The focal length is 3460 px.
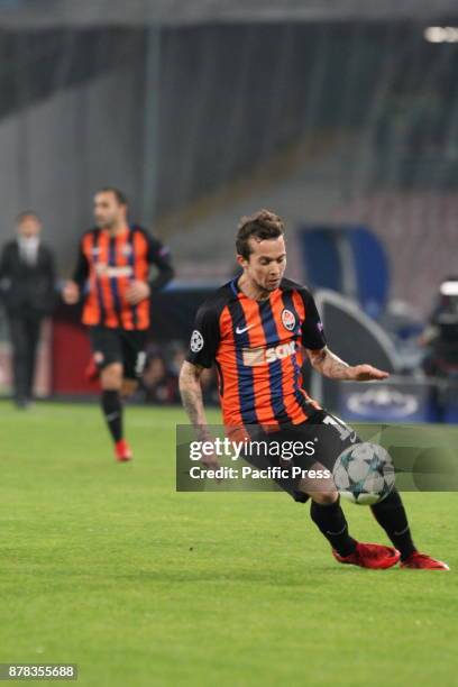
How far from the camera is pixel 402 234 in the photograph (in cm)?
6194

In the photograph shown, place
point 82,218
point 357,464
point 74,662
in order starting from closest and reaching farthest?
point 74,662
point 357,464
point 82,218

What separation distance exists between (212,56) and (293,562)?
52.1 meters

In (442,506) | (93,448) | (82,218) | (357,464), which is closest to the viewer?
(357,464)

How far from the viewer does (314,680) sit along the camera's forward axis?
10.3 m

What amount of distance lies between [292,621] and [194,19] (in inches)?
2101

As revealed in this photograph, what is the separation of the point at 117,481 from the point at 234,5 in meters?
42.4

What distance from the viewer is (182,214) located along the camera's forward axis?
64.6 meters

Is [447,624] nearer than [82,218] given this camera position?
Yes

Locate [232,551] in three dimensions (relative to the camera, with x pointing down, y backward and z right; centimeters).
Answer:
(98, -1620, 2)

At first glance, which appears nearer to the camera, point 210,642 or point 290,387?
point 210,642

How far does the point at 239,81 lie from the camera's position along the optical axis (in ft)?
221

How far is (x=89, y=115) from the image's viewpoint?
66.4 meters

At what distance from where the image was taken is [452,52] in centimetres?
6487

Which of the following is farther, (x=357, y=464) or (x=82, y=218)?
(x=82, y=218)

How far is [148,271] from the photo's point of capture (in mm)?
26672

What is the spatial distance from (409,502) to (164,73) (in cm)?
4667

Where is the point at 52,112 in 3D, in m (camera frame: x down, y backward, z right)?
(-4.38, -65.69, -3.36)

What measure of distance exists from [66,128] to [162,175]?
203 centimetres

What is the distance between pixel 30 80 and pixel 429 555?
1988 inches

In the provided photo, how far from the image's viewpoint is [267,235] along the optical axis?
46.4 feet

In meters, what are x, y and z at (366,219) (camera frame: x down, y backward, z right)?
(-2.29, -64.00, 2.54)

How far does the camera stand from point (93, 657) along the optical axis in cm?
1096
